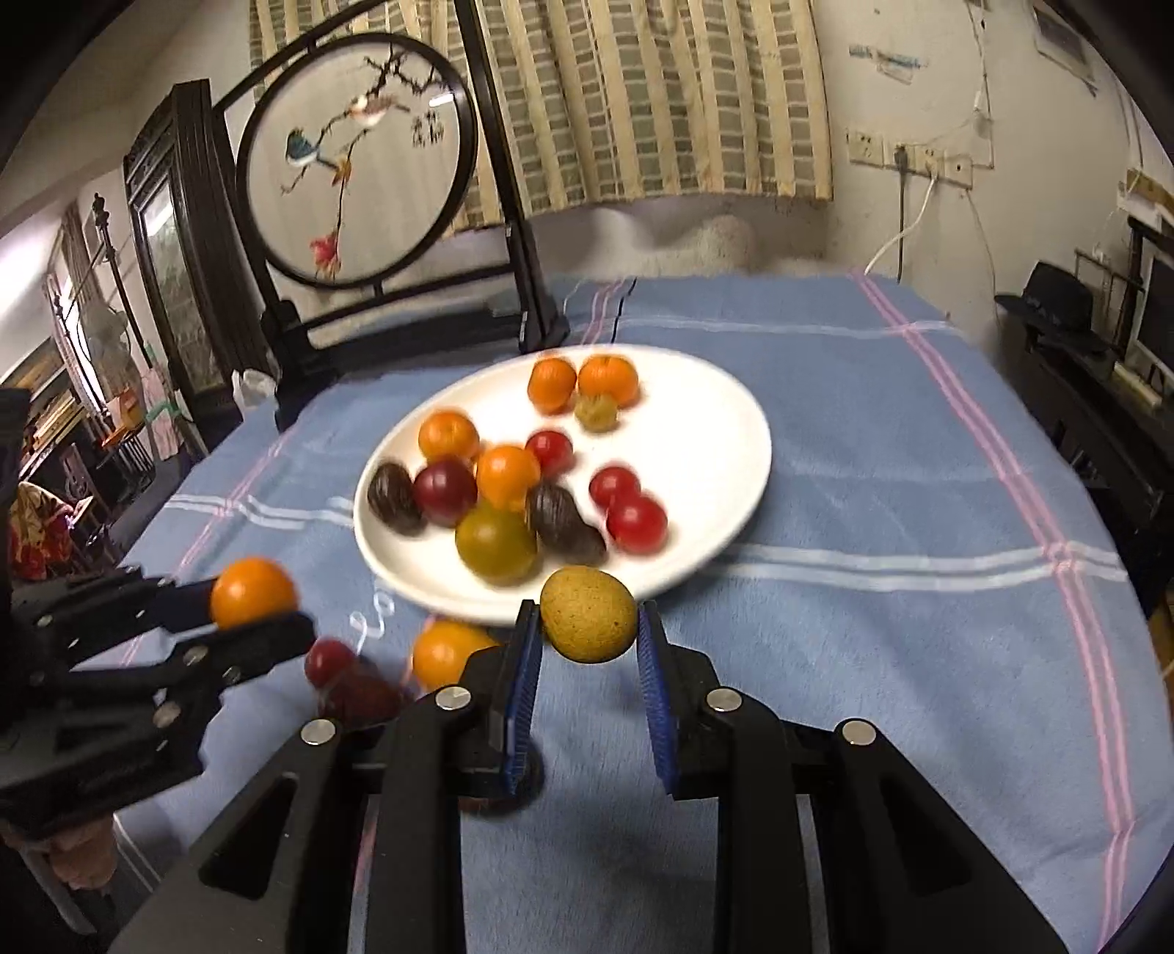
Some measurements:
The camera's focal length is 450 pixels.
the depth move for the blue striped cloth near (880, 478) to reach the small tan fruit near (588, 615), relative to the camera, is closer
The blue striped cloth near (880, 478) is the target; the vertical direction the dark-framed round embroidered screen needs to travel in the image is down.
To place the red fruit near (329, 660) at the blue striped cloth near (880, 478), the robot would have to move it horizontally to the right in the image.
Horizontal centring requires the dark-framed round embroidered screen to move toward the right.
direction to move the small tan fruit near (588, 615) to reach the red fruit near (329, 660), left or right: left
the red fruit near (329, 660) is the destination; in depth from the camera, the white plate near (726, 418) goes closer
From the camera's view, relative to the white plate near (726, 418), the red fruit near (329, 660) is on the left.
Distance to the camera of the red fruit near (329, 660), compared with the dark-framed round embroidered screen: closer.
